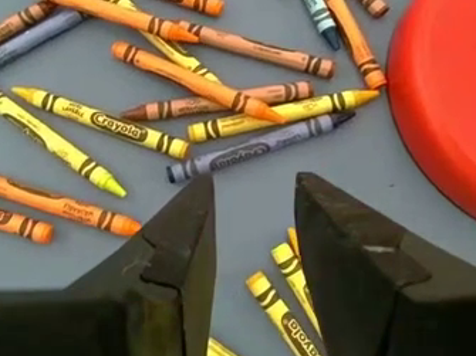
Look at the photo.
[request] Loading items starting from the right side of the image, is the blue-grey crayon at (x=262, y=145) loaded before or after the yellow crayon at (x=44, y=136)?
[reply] before
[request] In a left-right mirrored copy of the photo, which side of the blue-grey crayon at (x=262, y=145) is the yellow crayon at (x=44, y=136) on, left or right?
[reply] right
